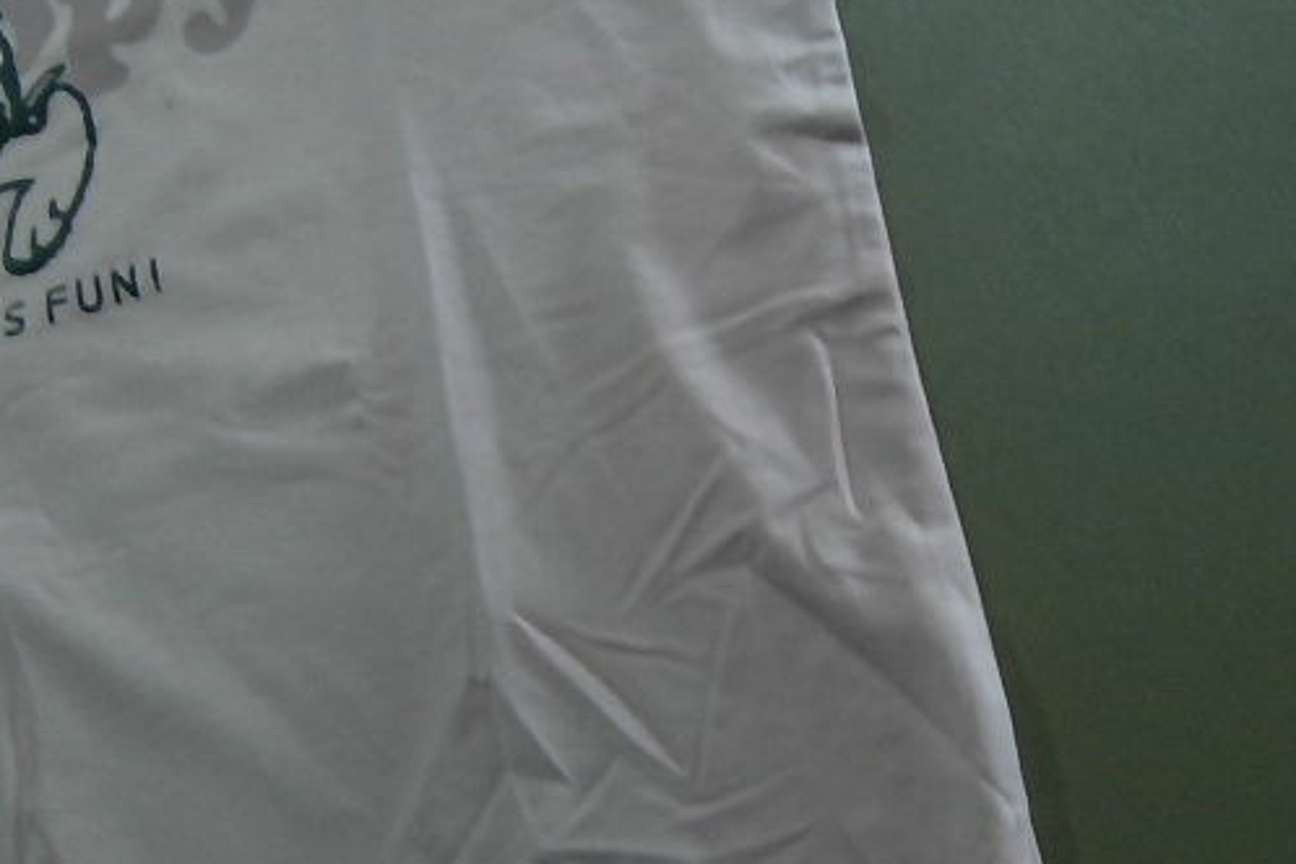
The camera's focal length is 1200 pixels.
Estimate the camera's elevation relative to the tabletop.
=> The camera is 10.3 in above the tabletop.
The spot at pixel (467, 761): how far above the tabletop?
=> The spot at pixel (467, 761) is 0.0 in above the tabletop.
